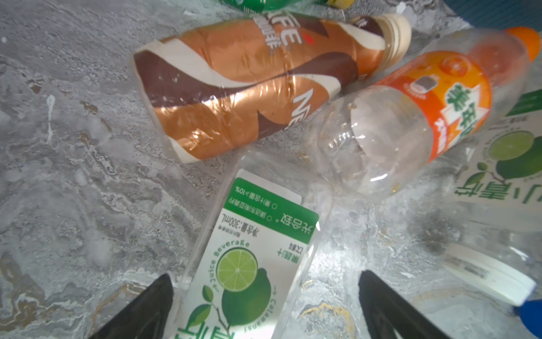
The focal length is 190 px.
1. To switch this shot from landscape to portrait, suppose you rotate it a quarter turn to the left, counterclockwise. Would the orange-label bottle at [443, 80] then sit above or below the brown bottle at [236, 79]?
above
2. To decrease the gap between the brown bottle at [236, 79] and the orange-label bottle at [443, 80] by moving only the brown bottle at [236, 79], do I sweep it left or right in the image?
right
